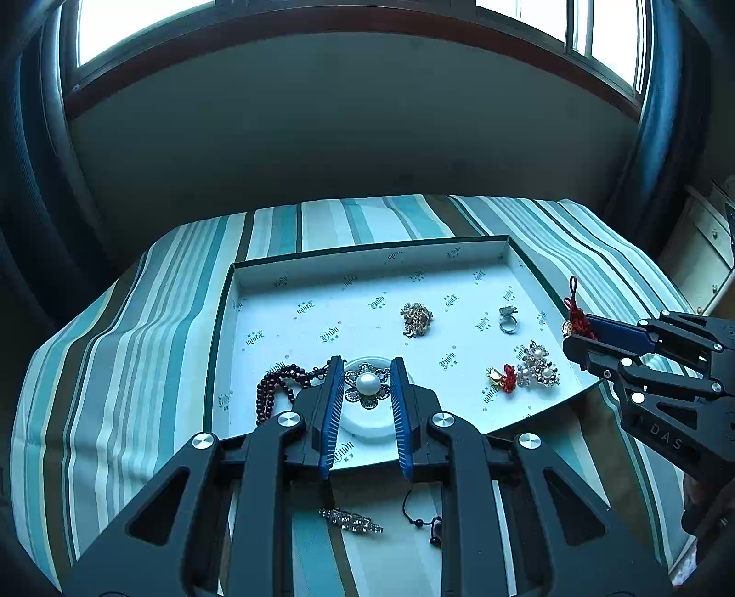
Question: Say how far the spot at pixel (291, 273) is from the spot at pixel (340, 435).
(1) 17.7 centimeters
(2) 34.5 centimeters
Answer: (1) 17.7 centimeters

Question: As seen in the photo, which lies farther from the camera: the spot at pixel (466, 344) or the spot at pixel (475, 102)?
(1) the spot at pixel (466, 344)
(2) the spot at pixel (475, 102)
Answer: (2) the spot at pixel (475, 102)

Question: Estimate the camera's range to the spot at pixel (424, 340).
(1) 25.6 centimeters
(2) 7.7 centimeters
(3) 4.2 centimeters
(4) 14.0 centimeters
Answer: (1) 25.6 centimeters

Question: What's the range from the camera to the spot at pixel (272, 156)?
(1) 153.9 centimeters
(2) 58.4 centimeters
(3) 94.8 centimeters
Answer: (2) 58.4 centimeters

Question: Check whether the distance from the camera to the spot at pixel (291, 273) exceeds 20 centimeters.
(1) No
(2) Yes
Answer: (2) Yes

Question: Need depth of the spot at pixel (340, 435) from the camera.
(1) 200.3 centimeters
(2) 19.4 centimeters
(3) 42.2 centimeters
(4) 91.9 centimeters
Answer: (2) 19.4 centimeters

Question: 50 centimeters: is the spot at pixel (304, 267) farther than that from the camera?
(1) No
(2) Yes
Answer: (1) No

